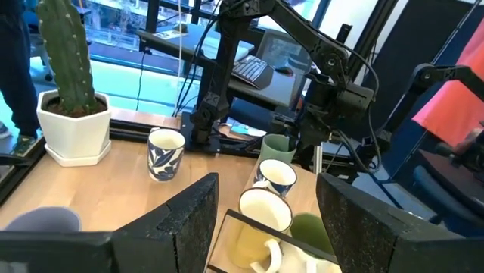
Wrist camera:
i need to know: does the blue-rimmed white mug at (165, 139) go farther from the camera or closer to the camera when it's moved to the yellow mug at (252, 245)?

Closer

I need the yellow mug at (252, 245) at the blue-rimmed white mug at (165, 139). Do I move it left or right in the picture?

Left

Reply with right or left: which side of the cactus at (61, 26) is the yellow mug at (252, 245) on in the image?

Right

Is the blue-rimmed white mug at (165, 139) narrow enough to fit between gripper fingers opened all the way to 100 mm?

Yes

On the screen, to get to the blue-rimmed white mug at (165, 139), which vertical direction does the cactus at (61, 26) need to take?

Down

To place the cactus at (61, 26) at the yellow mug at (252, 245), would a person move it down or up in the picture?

Down

